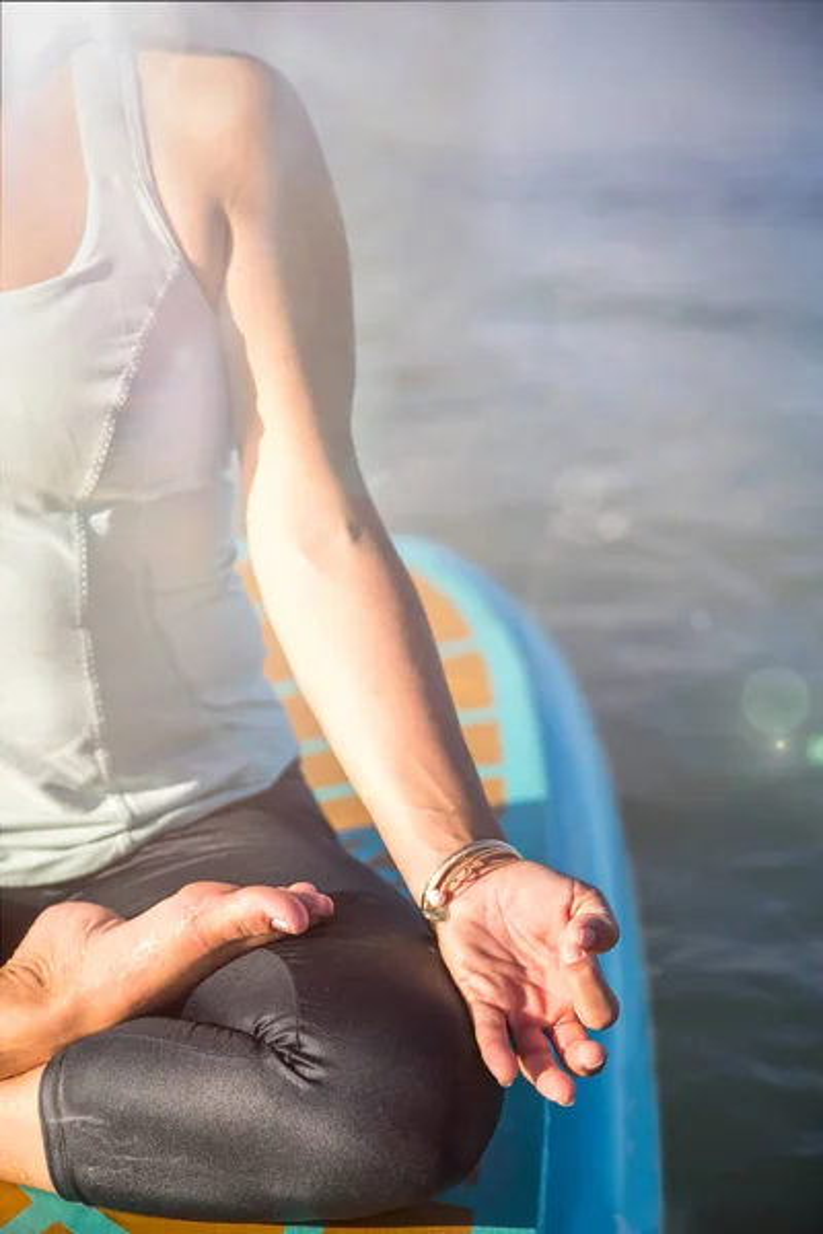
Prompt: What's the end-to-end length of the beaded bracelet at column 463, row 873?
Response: Around 0.06 m.

